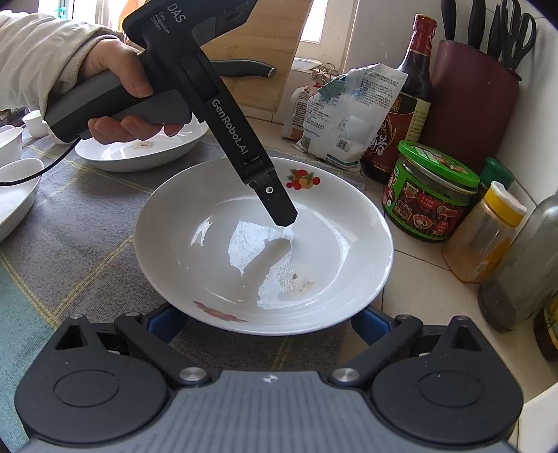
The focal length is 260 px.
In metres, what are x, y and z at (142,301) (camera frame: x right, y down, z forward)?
(-0.085, 0.042, 0.154)

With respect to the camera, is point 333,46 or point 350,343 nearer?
point 350,343

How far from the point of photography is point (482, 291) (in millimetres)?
189

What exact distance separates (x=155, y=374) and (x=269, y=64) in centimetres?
36.6

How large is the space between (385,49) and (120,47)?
0.377 meters

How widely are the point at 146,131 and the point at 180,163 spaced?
0.122 meters

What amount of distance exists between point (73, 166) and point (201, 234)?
251 mm

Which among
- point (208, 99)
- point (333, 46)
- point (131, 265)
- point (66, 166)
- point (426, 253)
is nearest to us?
point (208, 99)

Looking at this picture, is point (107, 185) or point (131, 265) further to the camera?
point (107, 185)

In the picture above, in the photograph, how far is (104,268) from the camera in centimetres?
16.7

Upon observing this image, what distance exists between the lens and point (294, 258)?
0.175 m

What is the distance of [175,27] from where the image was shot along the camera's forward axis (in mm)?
96

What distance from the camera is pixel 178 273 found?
146 millimetres

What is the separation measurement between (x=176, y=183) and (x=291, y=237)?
0.303 ft

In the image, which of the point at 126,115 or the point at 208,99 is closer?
the point at 208,99

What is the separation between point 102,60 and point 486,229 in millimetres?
348

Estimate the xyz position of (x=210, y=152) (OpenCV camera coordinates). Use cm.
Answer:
(-7.7, -11.2, 32.0)

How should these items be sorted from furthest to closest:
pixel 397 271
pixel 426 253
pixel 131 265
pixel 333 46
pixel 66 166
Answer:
pixel 333 46
pixel 66 166
pixel 426 253
pixel 397 271
pixel 131 265

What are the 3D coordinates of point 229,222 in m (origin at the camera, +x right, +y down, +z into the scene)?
(-0.030, -0.012, 0.191)

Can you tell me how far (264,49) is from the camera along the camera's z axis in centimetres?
30.8

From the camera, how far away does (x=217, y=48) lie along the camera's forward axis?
0.323 metres

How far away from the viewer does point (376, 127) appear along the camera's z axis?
10.95 inches

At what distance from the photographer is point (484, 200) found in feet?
0.606
